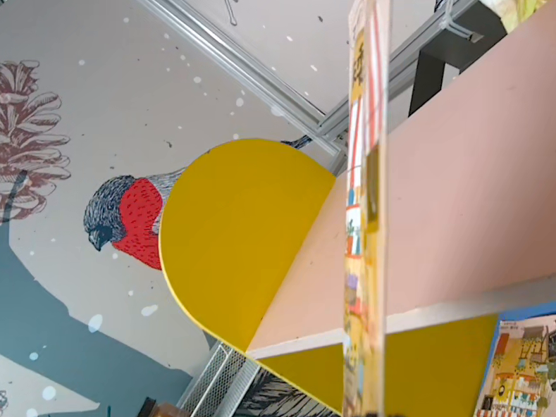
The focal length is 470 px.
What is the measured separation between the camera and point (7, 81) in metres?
0.83

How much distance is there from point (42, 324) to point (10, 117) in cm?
29.9

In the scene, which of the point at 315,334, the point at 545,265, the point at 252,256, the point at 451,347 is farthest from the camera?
the point at 451,347

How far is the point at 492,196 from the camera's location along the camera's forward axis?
0.20 meters

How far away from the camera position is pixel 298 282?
1.417 ft

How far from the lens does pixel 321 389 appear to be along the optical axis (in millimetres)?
472

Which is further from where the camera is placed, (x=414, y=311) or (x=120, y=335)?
(x=120, y=335)

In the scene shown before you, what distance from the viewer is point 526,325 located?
507 mm

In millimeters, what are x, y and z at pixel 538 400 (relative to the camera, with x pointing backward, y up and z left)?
(-438, -176, -257)

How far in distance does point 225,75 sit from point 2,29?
1.120ft

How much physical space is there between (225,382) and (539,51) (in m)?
0.66

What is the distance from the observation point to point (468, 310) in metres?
0.19

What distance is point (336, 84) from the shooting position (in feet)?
2.59

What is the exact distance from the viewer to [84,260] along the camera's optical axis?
83.0 centimetres

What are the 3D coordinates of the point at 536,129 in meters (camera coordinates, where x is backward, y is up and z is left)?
(-0.195, 0.033, -0.118)

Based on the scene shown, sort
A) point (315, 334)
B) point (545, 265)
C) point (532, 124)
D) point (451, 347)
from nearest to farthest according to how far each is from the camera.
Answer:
point (545, 265), point (532, 124), point (315, 334), point (451, 347)

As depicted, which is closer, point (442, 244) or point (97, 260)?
point (442, 244)

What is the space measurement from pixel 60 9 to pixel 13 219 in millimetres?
325

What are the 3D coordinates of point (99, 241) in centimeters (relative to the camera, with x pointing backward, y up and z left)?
(-83.6, -4.5, 27.2)

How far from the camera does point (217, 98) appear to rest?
0.89m

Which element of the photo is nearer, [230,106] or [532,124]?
[532,124]

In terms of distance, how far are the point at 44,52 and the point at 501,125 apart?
80.0cm

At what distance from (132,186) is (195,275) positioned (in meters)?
0.43
